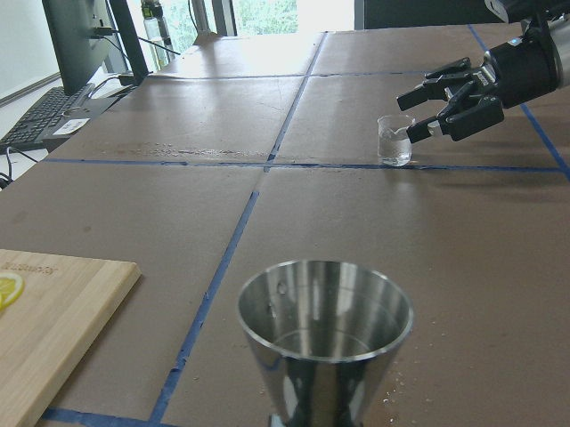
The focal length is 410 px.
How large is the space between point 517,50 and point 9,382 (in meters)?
0.61

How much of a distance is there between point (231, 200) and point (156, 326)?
0.685 feet

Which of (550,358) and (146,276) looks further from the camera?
(146,276)

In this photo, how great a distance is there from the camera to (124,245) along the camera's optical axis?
19.40 inches

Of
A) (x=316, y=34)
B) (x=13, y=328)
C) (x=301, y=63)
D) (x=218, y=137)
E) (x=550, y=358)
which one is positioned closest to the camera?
(x=550, y=358)

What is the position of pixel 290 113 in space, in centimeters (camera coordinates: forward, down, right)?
(76.8, -19.0, 1.0)

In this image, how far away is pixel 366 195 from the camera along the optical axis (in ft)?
1.74

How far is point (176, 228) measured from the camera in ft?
1.68

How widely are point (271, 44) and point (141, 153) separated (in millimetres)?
649

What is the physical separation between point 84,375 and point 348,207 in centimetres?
33.1

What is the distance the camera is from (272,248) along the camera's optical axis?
1.521 ft

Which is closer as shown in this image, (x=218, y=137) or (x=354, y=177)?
(x=354, y=177)

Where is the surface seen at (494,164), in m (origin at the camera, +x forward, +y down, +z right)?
(0.559, -0.070, 0.283)

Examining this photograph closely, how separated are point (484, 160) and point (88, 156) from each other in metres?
0.62

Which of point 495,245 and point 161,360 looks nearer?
point 161,360

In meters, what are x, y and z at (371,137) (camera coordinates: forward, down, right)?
(0.658, -0.125, 0.137)

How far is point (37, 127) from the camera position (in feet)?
3.41

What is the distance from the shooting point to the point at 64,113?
40.29 inches

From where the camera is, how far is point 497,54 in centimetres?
49.3

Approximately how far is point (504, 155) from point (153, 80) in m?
0.80

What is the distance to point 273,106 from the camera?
804 mm

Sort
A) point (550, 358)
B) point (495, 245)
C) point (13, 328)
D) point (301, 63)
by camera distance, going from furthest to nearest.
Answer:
point (301, 63) > point (495, 245) > point (13, 328) > point (550, 358)

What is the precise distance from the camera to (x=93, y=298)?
15.76 inches
